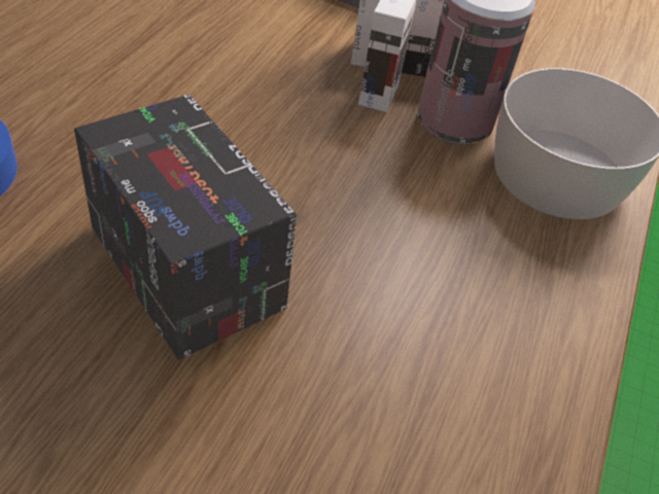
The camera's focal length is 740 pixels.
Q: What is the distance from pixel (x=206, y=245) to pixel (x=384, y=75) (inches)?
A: ~11 in.
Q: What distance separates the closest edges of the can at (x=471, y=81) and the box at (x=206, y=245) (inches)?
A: ~8 in.
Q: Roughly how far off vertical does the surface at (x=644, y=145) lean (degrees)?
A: ~7 degrees.
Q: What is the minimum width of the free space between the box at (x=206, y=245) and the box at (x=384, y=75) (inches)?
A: ~7 in.
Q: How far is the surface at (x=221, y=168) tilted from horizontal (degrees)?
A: ~0 degrees.
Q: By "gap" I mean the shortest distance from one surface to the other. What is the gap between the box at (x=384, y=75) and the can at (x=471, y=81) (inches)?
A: ~1 in.
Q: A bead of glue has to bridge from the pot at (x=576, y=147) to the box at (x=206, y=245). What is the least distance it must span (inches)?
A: ~8 in.
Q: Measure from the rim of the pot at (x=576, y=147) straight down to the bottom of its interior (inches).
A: ~2 in.
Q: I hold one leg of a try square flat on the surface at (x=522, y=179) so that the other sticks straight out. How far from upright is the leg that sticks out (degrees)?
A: ~80 degrees.
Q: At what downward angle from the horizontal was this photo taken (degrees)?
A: ~47 degrees.
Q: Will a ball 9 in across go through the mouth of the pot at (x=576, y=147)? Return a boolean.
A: False
